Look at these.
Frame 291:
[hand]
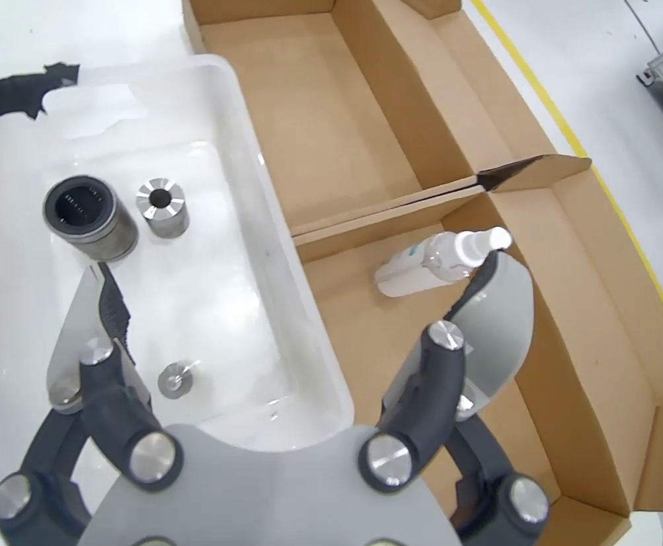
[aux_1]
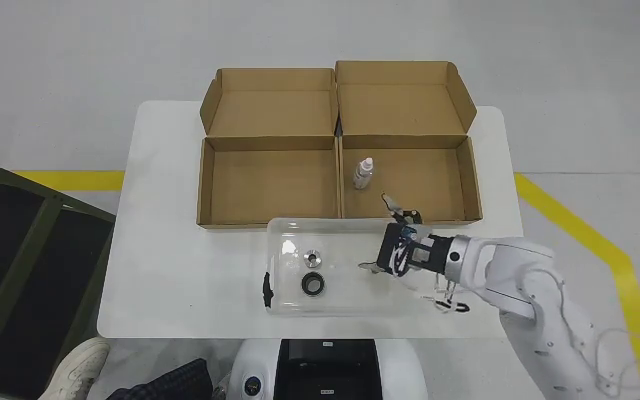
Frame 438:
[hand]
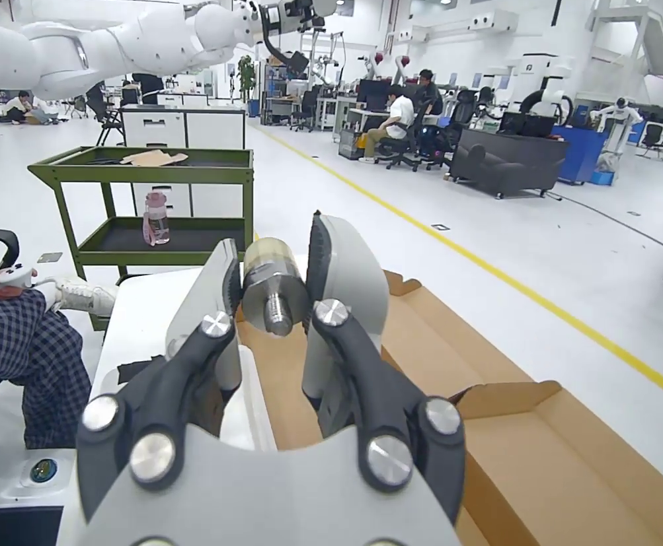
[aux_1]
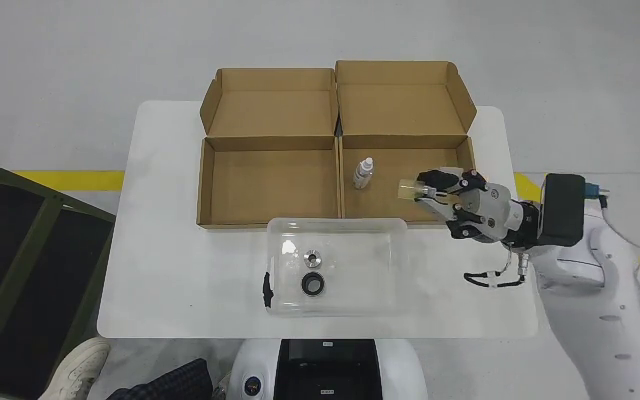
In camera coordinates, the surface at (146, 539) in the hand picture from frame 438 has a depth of 0.048m.
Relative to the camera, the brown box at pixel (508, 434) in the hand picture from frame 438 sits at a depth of 0.451m.
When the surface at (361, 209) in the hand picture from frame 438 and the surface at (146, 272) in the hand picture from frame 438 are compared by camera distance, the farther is the surface at (361, 209) in the hand picture from frame 438.
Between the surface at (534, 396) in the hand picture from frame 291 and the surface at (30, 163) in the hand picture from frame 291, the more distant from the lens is the surface at (534, 396) in the hand picture from frame 291.
